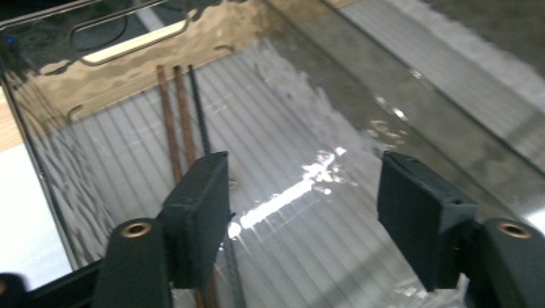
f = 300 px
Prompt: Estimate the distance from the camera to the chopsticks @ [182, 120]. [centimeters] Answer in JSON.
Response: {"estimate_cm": 23.2}

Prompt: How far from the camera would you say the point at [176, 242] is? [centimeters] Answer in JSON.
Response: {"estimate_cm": 6.9}

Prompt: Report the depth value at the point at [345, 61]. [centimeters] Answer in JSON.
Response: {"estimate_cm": 20.4}

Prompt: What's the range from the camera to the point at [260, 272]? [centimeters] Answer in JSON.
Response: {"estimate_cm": 17.8}

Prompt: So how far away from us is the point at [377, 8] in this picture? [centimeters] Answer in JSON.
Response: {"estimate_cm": 31.7}

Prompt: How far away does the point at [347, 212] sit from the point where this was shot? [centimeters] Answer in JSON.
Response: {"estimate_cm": 19.8}

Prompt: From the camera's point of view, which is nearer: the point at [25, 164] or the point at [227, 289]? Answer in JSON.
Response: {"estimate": "point at [227, 289]"}

